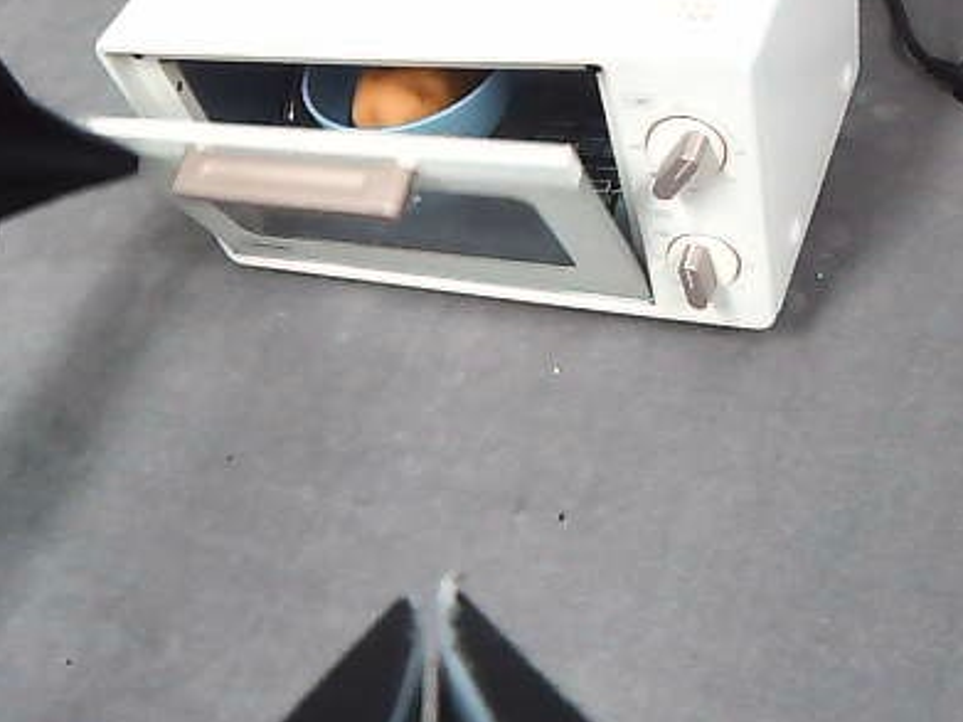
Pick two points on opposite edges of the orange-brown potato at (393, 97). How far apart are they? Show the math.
Real size ≈ 5.6 cm
Opposite edges: (353, 97), (459, 97)
Size in pixels = 459 - 353 = 106 px
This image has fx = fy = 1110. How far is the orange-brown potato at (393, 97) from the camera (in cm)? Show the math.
Depth = focal length * real size / size in pixels = 1110 * 5.6 / 106 = 58.6 cm
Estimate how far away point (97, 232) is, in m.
0.842
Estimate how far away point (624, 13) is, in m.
0.487
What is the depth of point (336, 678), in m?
0.105
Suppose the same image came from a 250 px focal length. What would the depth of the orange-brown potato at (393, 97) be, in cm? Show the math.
Depth = focal length * real size / size in pixels = 250 * 5.6 / 106 = 13.2 cm
